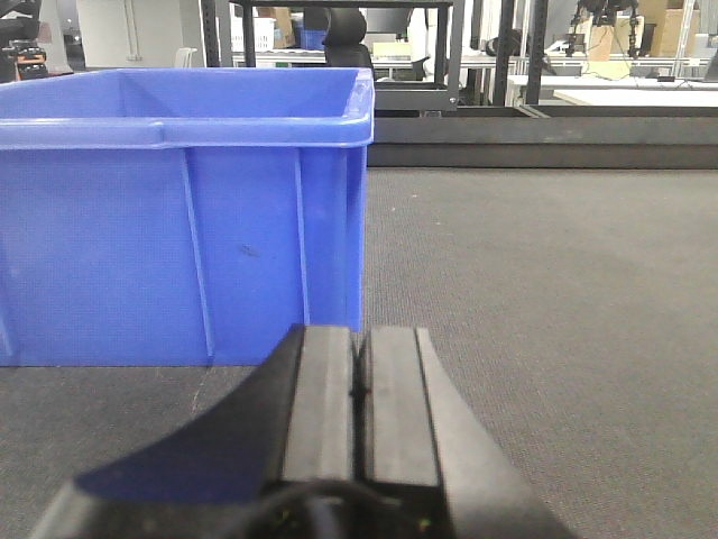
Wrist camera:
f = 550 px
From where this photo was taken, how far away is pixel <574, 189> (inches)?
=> 33.2
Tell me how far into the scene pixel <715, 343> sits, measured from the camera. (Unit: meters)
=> 0.433
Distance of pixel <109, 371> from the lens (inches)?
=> 15.1
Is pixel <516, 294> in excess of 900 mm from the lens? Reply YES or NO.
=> NO.
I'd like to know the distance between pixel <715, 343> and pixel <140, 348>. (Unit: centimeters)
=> 42.8
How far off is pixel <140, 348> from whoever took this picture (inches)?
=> 14.9
